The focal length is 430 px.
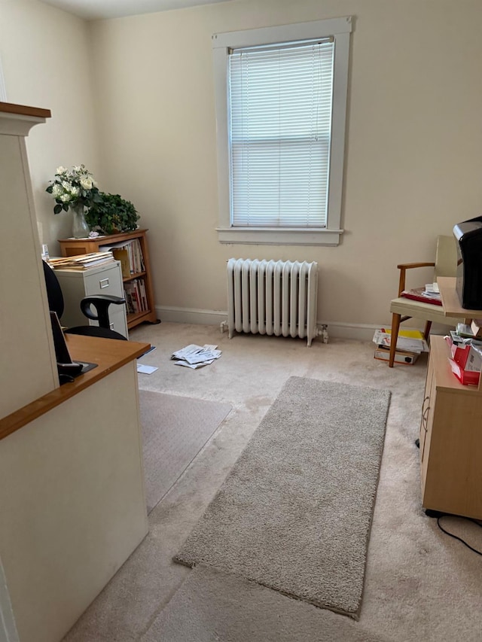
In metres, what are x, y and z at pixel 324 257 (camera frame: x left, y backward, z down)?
(-0.70, -3.54, -0.52)

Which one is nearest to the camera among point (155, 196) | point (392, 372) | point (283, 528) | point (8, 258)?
point (8, 258)

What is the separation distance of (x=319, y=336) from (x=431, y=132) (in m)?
1.75

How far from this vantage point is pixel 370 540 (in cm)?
160

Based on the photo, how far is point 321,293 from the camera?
3635 mm

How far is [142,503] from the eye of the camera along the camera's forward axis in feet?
5.19

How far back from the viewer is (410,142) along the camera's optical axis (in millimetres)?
3107

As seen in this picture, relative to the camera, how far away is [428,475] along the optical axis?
166cm

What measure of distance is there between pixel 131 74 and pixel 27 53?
33.5 inches

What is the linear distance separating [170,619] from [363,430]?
1356 mm

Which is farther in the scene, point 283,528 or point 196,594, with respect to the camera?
point 283,528

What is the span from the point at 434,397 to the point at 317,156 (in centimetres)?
234

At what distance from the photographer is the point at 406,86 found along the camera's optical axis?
302cm

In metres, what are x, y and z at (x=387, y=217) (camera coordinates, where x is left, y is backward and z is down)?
(-1.13, -3.30, -0.80)

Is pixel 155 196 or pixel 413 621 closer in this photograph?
pixel 413 621

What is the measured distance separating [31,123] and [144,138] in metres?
2.98

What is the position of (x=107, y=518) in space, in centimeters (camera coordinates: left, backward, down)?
(44, -140, 65)

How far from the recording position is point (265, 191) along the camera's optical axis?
11.6 feet

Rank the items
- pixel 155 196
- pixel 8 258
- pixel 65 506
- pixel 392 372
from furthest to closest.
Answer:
pixel 155 196 > pixel 392 372 > pixel 65 506 > pixel 8 258

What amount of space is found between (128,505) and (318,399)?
1.42 metres

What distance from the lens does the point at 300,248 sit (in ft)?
11.7

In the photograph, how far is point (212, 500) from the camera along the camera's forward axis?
1795 millimetres

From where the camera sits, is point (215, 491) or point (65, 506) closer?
point (65, 506)
